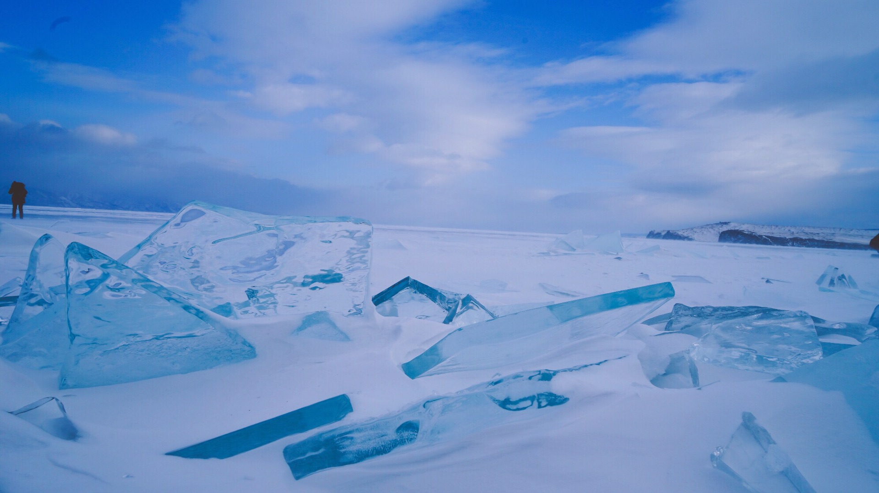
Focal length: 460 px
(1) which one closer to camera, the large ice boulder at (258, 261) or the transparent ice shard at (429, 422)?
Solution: Between the large ice boulder at (258, 261) and the transparent ice shard at (429, 422), the one that comes first in depth is the transparent ice shard.
